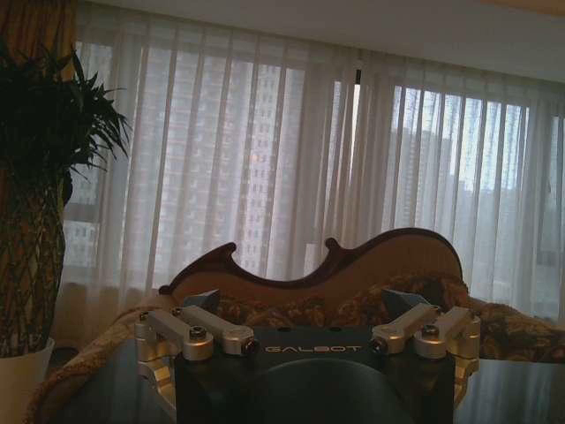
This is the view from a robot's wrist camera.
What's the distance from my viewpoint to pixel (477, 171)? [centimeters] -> ~271.6 cm
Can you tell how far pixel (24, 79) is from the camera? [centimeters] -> ~148.0 cm
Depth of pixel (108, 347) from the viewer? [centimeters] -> ~107.9 cm
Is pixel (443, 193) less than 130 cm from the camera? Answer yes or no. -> No
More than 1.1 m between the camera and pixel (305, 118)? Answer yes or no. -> Yes
